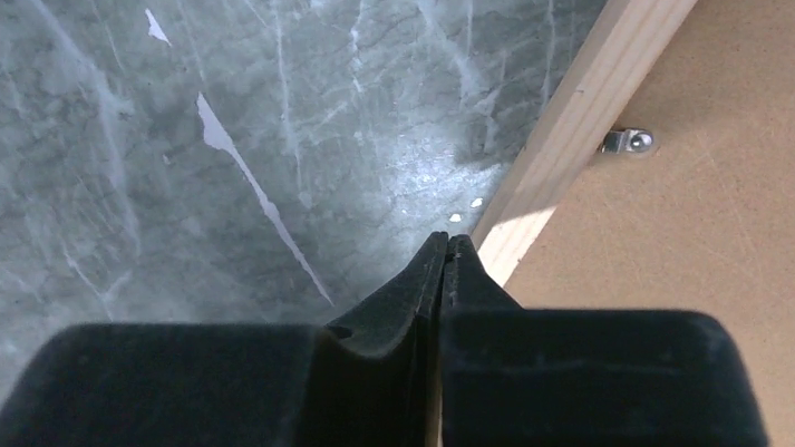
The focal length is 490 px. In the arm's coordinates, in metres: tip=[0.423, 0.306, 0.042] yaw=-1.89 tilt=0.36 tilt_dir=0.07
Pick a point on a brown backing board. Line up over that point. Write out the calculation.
Brown backing board: at (760, 227)
Where the gripper would land: (465, 192)
Offset right in the image ≈ 0.099 m
Offset up in the image ≈ -0.002 m
Image right, in the arm's axes = (cos(yaw), sin(yaw)) = (cos(-1.89), sin(-1.89)) = (-0.314, -0.949)
Image up, in the arm's axes = (-sin(yaw), cos(yaw)) = (0.949, -0.314)
Move = offset right * image right + offset up * image up = 0.099 * (-0.314, -0.949) + (-0.002) * (0.949, -0.314) = (-0.033, -0.093) m
New position = tip + move = (0.423, 0.306) + (-0.033, -0.093) = (0.390, 0.213) m
Length of the move = sqrt((-0.033)^2 + (-0.093)^2) = 0.099 m
Already lined up (within 0.02 m)? 0.099 >= 0.02, so no
